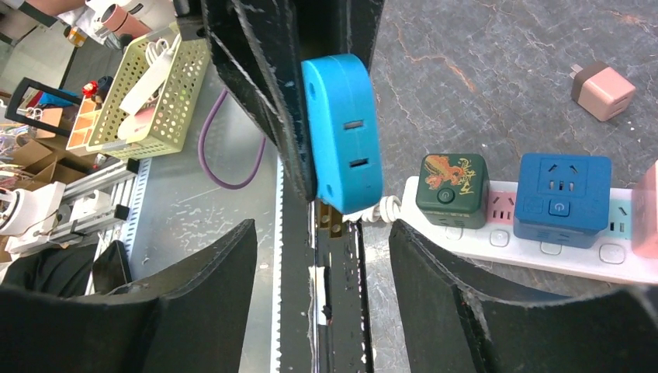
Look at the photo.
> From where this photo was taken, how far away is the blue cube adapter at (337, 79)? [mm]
103 millimeters
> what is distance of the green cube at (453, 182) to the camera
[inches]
12 inches
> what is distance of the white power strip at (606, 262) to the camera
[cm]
27 centimeters
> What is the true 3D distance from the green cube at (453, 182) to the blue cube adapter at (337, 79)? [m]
0.23 meters
